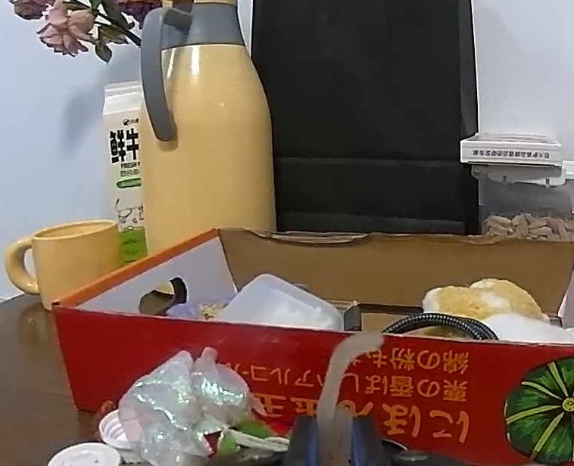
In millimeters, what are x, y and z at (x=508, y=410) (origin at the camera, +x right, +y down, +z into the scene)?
(101, 80, 234)

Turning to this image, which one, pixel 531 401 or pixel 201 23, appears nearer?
pixel 531 401

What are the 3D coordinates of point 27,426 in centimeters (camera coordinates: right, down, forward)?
(-16.5, 11.6, 31.2)

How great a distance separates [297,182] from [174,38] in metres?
0.217

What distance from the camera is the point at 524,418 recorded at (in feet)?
0.762

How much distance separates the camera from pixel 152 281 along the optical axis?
41.5 cm

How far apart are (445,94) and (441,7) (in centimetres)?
9.2

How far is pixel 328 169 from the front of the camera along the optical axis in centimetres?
62.2

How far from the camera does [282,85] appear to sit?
636 millimetres

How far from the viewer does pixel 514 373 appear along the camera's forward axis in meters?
0.229

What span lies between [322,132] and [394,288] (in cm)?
22.5

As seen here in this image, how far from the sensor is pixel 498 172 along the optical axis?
1.664ft

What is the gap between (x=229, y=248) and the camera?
519mm

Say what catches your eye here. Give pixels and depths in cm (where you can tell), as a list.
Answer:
- box (559, 417): 22.6 cm
- black paper bag (370, 107): 58.9 cm
- thin translucent strip (332, 389)

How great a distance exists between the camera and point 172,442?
22.6 centimetres

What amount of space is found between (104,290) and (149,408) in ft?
0.498

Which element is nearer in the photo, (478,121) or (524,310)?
(524,310)

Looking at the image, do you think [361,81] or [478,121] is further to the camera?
[478,121]
